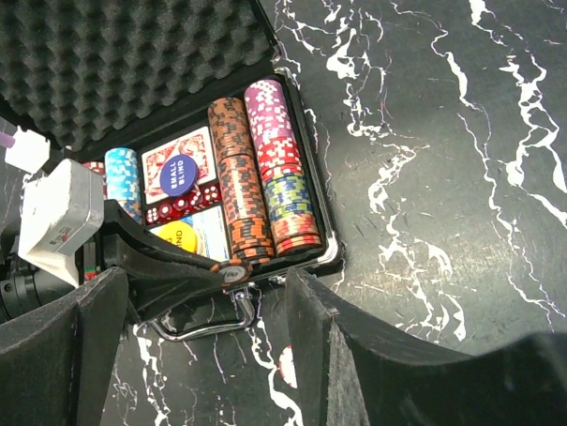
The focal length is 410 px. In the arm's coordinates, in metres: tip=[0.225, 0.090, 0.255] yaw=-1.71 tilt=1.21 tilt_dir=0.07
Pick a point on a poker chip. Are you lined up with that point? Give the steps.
Poker chip: pixel (236, 267)
Going straight down, the gripper lands at: (347, 315)
Error right in the image ≈ -0.078 m
Error up in the image ≈ 0.041 m
Image right, in the arm's axes = (cos(yaw), sin(yaw)) = (cos(-1.71), sin(-1.71)) = (-0.139, -0.990)
Image up, in the arm's axes = (-sin(yaw), cos(yaw)) = (0.990, -0.139)
Move = error right × image right + error up × image up = -0.078 × (-0.139, -0.990) + 0.041 × (0.990, -0.139) = (0.051, 0.072) m
Goal = tip + move = (0.225, 0.090) + (0.051, 0.072) = (0.276, 0.162) m
Distance to move = √(0.051² + 0.072²) = 0.088 m
Lined up (within 0.02 m)? 0.088 ≥ 0.02, so no
